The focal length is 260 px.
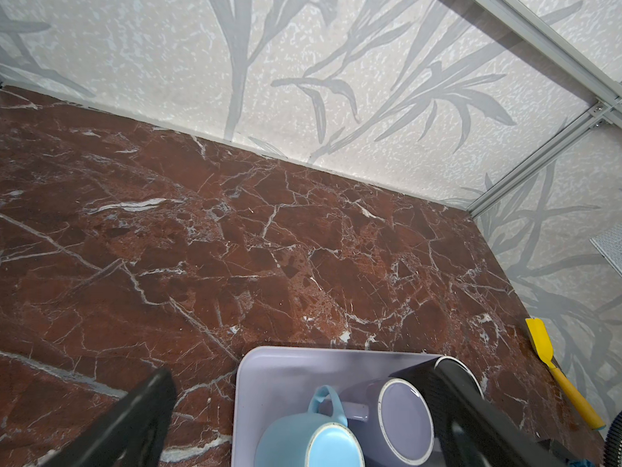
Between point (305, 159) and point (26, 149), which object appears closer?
point (26, 149)

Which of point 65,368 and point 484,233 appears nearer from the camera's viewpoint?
point 65,368

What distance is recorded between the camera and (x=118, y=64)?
0.438 m

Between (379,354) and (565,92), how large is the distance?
0.721m

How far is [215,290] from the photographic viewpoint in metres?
0.364

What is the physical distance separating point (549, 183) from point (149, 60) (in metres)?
0.990

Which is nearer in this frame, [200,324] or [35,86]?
[200,324]

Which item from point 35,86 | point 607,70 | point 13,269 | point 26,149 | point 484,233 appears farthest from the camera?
point 484,233

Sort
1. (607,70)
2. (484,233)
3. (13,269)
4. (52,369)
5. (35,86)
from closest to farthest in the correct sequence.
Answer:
(52,369), (13,269), (35,86), (607,70), (484,233)

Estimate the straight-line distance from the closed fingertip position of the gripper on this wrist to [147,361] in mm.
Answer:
276

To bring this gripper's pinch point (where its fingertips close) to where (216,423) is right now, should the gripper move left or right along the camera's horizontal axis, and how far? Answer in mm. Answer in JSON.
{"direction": "left", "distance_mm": 100}

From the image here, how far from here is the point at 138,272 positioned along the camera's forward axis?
13.11 inches

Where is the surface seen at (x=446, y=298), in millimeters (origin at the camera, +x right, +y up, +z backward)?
(289, -131, -573)

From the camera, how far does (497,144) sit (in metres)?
0.723

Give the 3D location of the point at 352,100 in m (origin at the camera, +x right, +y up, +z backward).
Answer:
(0.088, 0.264, -0.561)

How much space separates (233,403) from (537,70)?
2.679 feet

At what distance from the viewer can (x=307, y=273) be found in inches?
17.74

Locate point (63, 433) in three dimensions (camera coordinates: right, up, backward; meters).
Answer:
(-0.228, -0.171, -0.231)

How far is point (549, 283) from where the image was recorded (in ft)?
2.344

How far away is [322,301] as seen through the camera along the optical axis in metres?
0.433

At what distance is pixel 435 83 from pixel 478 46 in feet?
0.287

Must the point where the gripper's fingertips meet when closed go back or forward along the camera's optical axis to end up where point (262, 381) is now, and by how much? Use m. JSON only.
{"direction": "forward", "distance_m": 0.231}

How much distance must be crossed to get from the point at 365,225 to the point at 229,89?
38.3 cm

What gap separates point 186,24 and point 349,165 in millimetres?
438

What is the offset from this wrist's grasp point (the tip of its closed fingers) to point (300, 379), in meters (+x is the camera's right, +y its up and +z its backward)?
(-0.010, -0.130, -0.253)

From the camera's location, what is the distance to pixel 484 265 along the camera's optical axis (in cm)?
71.7

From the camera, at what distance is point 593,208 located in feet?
2.164
